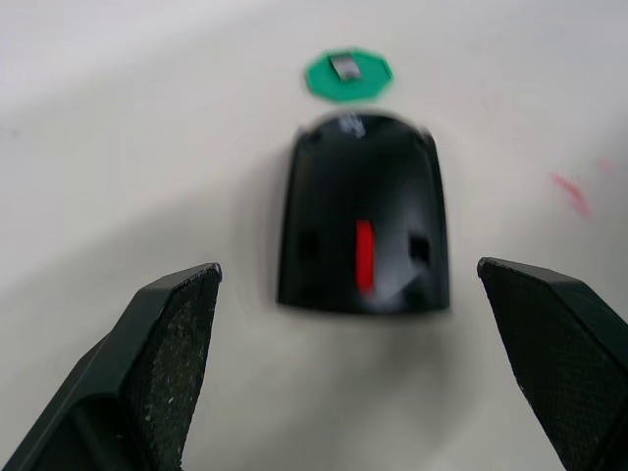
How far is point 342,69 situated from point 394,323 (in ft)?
0.482

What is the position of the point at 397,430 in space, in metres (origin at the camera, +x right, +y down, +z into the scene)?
(0.024, 0.055, 0.108)

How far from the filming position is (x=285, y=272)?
0.416 ft

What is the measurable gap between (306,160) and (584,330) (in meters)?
0.104

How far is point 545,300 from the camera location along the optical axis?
0.242ft

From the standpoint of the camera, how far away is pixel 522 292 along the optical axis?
0.269 feet

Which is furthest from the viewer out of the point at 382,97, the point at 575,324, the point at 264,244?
the point at 382,97

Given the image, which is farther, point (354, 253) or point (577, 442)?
point (354, 253)

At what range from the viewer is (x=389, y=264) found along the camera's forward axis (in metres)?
0.119

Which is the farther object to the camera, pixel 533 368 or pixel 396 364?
pixel 396 364

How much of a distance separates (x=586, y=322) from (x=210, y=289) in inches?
3.10

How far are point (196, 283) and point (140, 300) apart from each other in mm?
16

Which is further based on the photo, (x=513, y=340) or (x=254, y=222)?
(x=254, y=222)

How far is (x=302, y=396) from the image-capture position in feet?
0.376

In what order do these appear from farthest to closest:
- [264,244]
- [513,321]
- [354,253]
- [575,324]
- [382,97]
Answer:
1. [382,97]
2. [264,244]
3. [354,253]
4. [513,321]
5. [575,324]

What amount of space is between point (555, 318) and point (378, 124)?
0.100 m

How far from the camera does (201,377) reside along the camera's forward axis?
0.282 ft

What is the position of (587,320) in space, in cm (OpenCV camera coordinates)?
(4.7, 1.4, 6.4)

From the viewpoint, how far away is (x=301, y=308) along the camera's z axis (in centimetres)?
11.8

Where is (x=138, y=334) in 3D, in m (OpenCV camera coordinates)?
(-0.029, 0.016, 0.063)

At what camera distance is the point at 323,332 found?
131 millimetres

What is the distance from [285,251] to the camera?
131 mm

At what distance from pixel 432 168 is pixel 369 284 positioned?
2.29 inches
